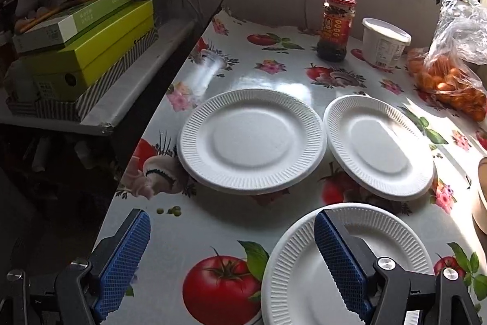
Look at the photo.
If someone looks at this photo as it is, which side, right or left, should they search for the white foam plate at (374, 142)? right
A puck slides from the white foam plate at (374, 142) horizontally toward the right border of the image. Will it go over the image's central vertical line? no
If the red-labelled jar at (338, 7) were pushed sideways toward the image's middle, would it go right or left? left
